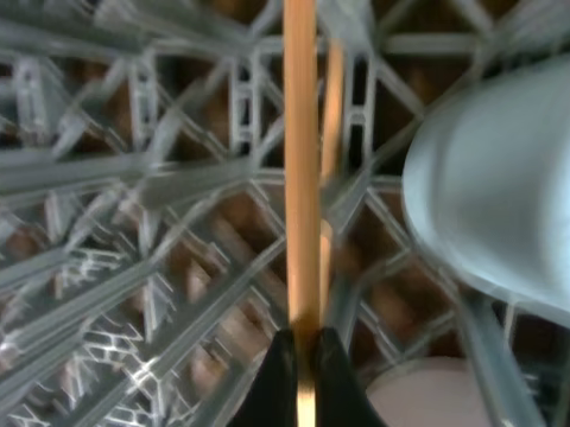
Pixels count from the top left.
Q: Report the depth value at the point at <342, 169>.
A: approximately 16.2 centimeters
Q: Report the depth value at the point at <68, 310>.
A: approximately 16.1 centimeters
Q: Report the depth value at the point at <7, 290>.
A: approximately 19.2 centimeters
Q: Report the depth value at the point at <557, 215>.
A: approximately 6.2 centimeters
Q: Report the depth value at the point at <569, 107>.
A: approximately 6.3 centimeters
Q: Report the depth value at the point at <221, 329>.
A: approximately 21.0 centimeters
